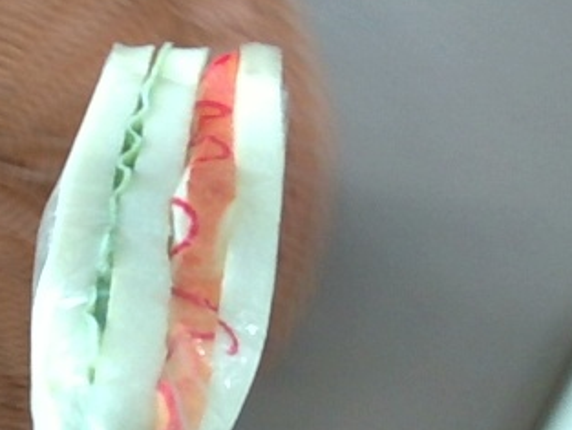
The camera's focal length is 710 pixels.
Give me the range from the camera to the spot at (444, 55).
roughly 31.5 centimetres
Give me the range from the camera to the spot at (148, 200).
roughly 14.5 centimetres
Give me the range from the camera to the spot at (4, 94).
roughly 29.3 centimetres
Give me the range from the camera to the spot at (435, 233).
roughly 33.1 centimetres
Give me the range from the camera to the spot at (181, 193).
roughly 14.8 centimetres
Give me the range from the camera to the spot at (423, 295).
roughly 33.7 centimetres
